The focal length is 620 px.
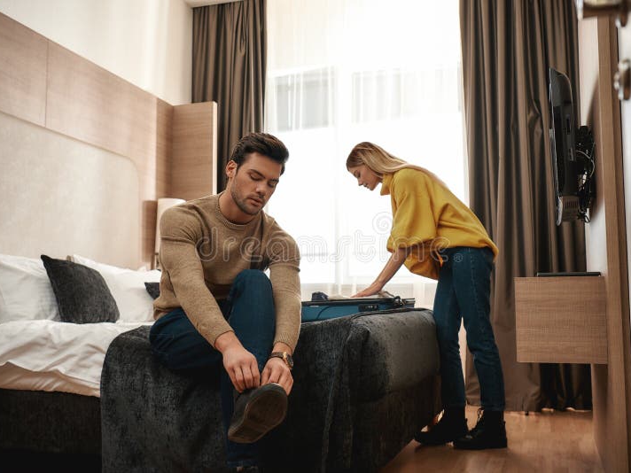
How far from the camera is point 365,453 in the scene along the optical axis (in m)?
1.76

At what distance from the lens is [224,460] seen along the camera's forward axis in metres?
1.62

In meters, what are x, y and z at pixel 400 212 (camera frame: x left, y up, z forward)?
(-0.35, 0.10, 2.53)

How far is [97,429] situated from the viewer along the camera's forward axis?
1.96 metres

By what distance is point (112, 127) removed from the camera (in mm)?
3783

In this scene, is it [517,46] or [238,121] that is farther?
[238,121]

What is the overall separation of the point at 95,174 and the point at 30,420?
1.87 meters

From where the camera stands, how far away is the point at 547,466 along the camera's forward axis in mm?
2172

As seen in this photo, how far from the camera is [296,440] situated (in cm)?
171

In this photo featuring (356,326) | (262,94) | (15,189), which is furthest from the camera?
(262,94)

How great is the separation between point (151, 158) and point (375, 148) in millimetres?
2057

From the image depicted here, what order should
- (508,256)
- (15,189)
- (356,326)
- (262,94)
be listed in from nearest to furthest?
1. (356,326)
2. (15,189)
3. (508,256)
4. (262,94)

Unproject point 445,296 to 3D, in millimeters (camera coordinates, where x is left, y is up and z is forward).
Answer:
(-537, -248, 2550)

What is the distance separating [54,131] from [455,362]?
236 centimetres

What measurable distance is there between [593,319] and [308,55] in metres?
3.01

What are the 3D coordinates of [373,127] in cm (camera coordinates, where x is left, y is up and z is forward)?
(-40, 75, 423)

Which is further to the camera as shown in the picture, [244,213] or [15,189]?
[15,189]

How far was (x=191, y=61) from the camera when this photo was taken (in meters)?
4.77

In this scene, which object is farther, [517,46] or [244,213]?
[517,46]

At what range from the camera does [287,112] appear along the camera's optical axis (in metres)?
4.51

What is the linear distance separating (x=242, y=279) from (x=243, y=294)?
5 cm

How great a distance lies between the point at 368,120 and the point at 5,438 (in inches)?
117

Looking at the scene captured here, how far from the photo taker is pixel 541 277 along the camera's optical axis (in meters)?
2.23
